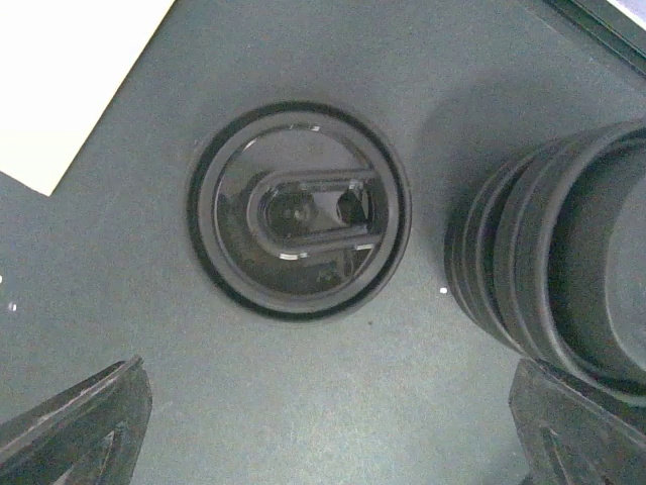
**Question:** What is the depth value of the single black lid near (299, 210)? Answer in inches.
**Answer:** 5.7 in

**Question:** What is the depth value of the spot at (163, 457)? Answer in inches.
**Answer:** 7.5 in

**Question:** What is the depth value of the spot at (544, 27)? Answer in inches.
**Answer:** 6.4 in

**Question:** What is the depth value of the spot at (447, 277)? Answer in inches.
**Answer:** 6.9 in

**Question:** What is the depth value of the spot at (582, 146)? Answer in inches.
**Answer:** 4.5 in

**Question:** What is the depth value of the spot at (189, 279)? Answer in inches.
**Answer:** 7.0 in

